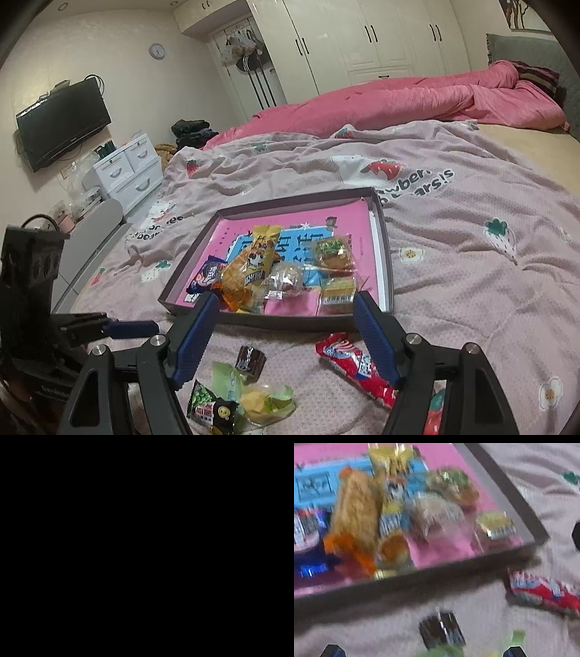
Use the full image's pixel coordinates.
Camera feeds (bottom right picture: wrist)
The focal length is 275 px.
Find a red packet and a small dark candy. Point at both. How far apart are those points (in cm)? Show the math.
Red packet: at (548, 592), depth ≈ 23.6 cm
Small dark candy: at (441, 627), depth ≈ 19.6 cm
Gap in the image plane ≈ 10.4 cm
Depth gap = 23.6 - 19.6 = 4.0 cm
Total distance = √(gap in the image plane² + depth gap²) = √(10.4² + 4.0²) = 11.1 cm
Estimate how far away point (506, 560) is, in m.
0.251
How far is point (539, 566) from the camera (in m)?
0.276
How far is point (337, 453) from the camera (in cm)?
28.6
